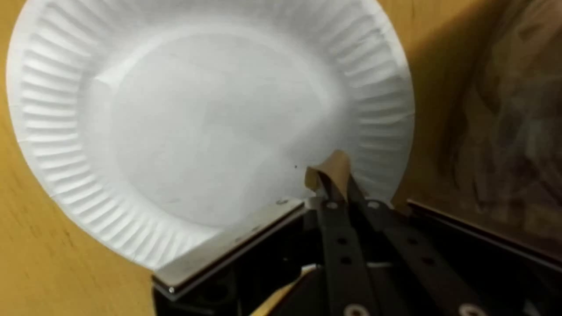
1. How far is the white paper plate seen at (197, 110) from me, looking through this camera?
0.190 meters
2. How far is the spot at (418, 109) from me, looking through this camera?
0.190 meters
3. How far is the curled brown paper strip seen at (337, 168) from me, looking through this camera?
0.160 meters
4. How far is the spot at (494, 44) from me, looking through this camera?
0.154 meters
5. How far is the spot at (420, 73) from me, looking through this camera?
0.180 meters
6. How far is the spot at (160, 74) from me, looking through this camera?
0.180 meters
